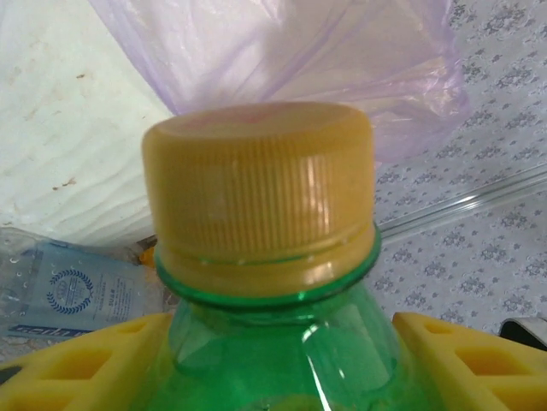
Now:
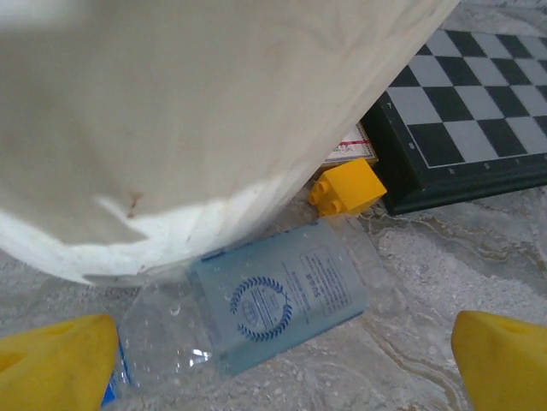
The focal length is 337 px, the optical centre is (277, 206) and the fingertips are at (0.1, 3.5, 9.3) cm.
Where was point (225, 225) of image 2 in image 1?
[89, 227]
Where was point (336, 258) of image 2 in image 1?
[136, 291]
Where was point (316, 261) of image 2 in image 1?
[123, 285]
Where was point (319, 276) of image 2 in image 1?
[119, 294]
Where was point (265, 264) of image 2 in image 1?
[90, 268]
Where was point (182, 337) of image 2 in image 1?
[7, 278]
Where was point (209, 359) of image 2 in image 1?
[15, 302]
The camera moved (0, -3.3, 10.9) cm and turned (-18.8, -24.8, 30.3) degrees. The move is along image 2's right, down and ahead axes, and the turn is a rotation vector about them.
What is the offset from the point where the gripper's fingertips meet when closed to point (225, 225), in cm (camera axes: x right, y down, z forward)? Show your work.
Match in image 1: (89, 227)
Lens distortion: small
With the camera's turn undone = (89, 227) rotated by (18.8, 24.8, -30.3) degrees = (250, 169)
Parallax in y = 169 - 225 = -56 px
Pixels from centre = 169 - 206 = -37 px
Depth = (focal length * move down - pixels from centre * move ahead) / parallax = (337 * (-3.3) - (-37) * 10.9) / (-56) = (-1112.1 - (-403.3)) / (-56) = -708.8 / (-56) = 12.7 cm
Right of the camera = (x - centre x) * depth / focal length = (225 - 277) * 12.7 / 337 = -2.0 cm
Down from the camera = (y - centre y) * depth / focal length = (225 - 206) * 12.7 / 337 = 0.7 cm
From the fingertips = (right, down, depth) - fingertips = (-2.0, 0.7, 12.7) - (0.1, 3.5, 9.3) = (-2.1, -2.8, 3.4) cm
Is that point where the fingertips would close? no
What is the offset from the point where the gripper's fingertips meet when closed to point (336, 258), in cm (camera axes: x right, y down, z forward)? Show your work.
Match in image 1: (136, 291)
Lens distortion: small
With the camera's turn undone = (136, 291) rotated by (18.8, 24.8, -30.3) degrees = (314, 197)
Parallax in y = 197 - 258 = -61 px
Pixels from centre = 197 - 206 = -9 px
Depth = (focal length * move down - pixels from centre * move ahead) / parallax = (337 * (-3.3) - (-9) * 10.9) / (-61) = (-1112.1 - (-98.1)) / (-61) = -1014 / (-61) = 16.6 cm
Right of the camera = (x - centre x) * depth / focal length = (336 - 277) * 16.6 / 337 = 2.9 cm
Down from the camera = (y - centre y) * depth / focal length = (258 - 206) * 16.6 / 337 = 2.6 cm
From the fingertips = (right, down, depth) - fingertips = (2.9, 2.6, 16.6) - (0.1, 3.5, 9.3) = (2.8, -0.9, 7.3) cm
Is that point where the fingertips would close? no
